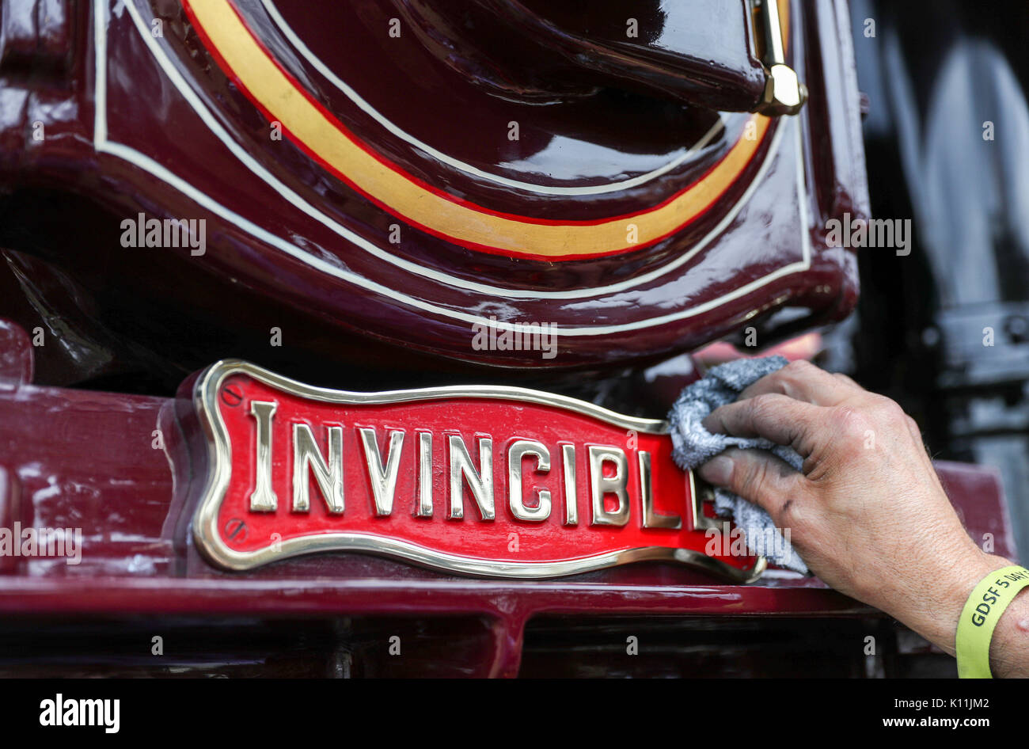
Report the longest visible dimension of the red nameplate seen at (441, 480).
Roughly 0.328 m.
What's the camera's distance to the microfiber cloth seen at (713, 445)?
Roughly 1.018 m.
